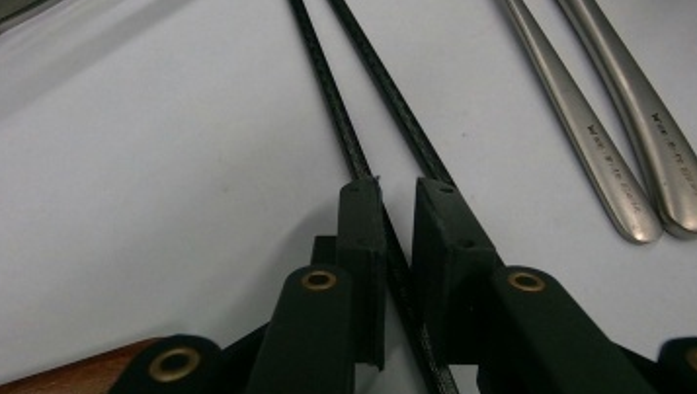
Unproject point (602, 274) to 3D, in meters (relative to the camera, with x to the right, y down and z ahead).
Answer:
(0.071, 0.022, 0.116)

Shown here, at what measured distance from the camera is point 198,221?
117 mm

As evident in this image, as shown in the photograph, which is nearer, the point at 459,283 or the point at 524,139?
the point at 459,283

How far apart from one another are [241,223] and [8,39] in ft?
0.333

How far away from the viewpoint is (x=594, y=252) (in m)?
0.119

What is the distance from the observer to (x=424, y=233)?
0.282ft

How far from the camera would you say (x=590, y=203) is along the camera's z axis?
12.5 cm

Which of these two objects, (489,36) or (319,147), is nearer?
(319,147)

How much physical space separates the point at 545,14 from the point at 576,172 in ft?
0.225

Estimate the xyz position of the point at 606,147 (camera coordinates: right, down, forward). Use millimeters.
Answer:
(81, -16, 130)

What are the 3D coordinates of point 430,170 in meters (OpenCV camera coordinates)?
(0.024, -0.008, 0.126)

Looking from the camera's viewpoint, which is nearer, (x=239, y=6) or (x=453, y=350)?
(x=453, y=350)

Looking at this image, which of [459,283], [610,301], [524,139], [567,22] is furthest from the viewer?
[567,22]

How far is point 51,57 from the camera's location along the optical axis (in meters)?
0.136

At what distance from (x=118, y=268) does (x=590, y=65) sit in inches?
6.47

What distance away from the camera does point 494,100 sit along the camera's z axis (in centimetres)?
14.0

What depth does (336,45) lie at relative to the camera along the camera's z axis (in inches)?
5.73

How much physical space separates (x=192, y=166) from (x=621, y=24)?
16.6 centimetres

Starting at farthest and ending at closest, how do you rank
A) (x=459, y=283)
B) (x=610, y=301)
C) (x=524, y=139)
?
(x=524, y=139)
(x=610, y=301)
(x=459, y=283)

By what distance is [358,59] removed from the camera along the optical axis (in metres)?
0.144

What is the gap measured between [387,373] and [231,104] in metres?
0.090

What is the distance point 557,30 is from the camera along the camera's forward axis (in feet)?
0.507

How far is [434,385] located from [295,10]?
0.127 meters
